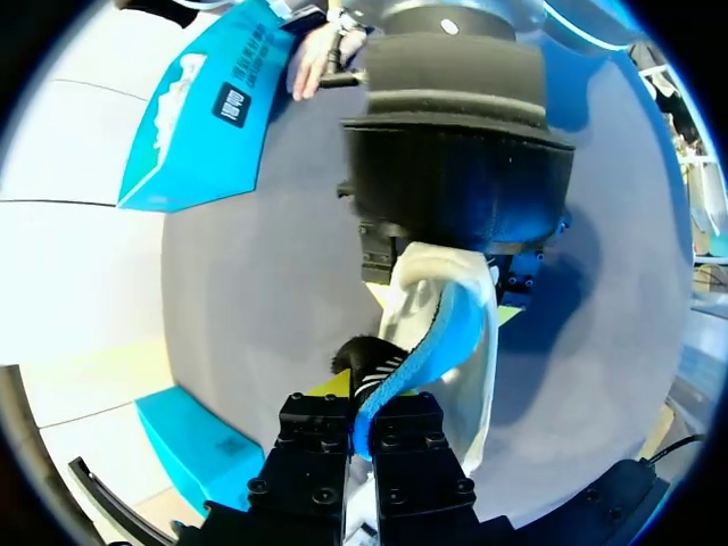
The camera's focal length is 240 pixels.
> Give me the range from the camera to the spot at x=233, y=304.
0.306 m
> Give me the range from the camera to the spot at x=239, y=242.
0.296 m
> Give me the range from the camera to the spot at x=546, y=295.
0.172 m
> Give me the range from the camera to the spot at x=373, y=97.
0.071 m
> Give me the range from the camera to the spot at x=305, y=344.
0.263 m
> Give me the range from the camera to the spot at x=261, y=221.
0.281 m
